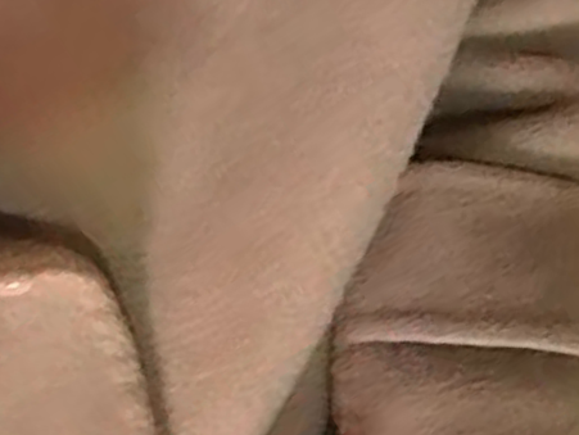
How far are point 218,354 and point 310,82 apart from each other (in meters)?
0.066

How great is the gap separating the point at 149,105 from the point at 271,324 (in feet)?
0.177

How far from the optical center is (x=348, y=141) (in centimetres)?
18.7

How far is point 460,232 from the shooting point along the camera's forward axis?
0.797 ft

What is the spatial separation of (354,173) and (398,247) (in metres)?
0.064

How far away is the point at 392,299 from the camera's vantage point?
0.812 feet

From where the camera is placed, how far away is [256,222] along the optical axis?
19.8cm

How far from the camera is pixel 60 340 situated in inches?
8.28

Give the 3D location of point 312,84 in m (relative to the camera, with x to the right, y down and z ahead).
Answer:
(0.005, -0.027, 0.186)

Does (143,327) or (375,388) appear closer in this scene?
(143,327)

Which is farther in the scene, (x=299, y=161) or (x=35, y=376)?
(x=35, y=376)

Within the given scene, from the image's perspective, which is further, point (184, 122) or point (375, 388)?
point (375, 388)

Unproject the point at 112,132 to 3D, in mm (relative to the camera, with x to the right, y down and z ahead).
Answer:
(-36, -17, 193)

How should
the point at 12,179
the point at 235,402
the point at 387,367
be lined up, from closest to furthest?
1. the point at 12,179
2. the point at 235,402
3. the point at 387,367

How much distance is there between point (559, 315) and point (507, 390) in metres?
0.025

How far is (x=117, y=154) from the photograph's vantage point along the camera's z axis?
0.197 meters

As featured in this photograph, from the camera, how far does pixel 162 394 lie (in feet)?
0.706

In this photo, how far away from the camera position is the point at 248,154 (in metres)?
0.195

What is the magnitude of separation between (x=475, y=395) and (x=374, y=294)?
4.5cm

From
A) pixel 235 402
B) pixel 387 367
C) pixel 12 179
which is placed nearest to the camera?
pixel 12 179

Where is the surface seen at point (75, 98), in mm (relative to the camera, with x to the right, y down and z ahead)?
(-41, -22, 182)

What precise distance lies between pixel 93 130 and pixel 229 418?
0.237 feet

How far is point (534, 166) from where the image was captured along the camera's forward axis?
0.254 m
